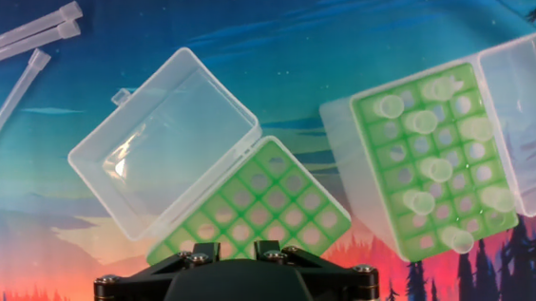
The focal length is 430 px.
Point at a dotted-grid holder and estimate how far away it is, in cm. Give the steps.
Pixel: (400, 147)
Opposite edges: (410, 82), (455, 227)
Size in pixels = sqrt((455 - 410)^2 + (227 - 82)^2) = 152 px
True size: about 10.7 cm
Depth = focal length * true size / size in pixels = 430 * 10.7 / 152 = 30.3 cm
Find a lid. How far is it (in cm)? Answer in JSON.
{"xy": [181, 130], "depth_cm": 42.7}
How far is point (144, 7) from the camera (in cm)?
42.1
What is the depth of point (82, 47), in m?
0.420
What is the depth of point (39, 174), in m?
0.425
